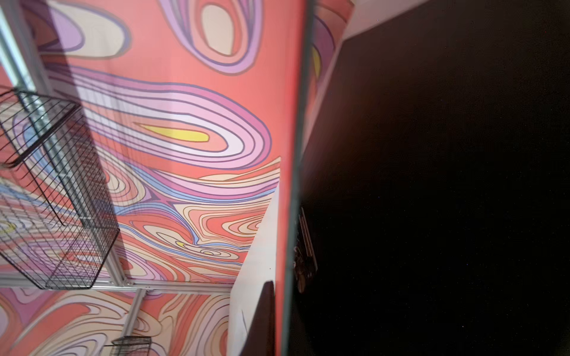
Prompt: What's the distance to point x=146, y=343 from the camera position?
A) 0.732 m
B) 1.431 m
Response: A

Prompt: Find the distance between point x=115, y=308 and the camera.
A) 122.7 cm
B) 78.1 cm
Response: B

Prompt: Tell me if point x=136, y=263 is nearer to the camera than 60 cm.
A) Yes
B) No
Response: B

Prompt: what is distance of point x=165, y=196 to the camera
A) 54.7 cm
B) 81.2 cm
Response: A

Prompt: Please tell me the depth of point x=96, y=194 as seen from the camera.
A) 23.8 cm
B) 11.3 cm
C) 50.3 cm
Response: C

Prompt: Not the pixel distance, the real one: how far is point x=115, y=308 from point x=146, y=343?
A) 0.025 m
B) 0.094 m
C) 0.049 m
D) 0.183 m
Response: D

